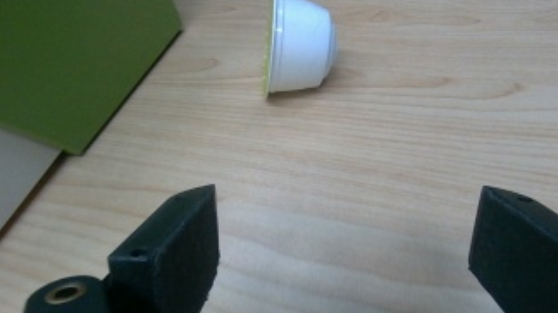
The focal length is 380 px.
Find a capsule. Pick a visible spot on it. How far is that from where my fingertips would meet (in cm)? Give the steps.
Where the fingertips would meet: pixel (337, 215), depth ≈ 11.2 cm
Capsule: pixel (298, 42), depth ≈ 17.3 cm
Forward = object depth - fingertip depth = 17.3 - 11.2 = 6.1 cm
Right of the fingertips ≈ -1.3 cm
Down from the fingertips ≈ -7.7 cm
Distance = sqrt(forward^2 + right^2 + down^2) = sqrt(6.1^2 + (-1.3)^2 + (-7.7)^2) = 9.9 cm
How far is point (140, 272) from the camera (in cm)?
6.5
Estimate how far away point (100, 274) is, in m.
0.148
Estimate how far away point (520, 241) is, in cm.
8.0
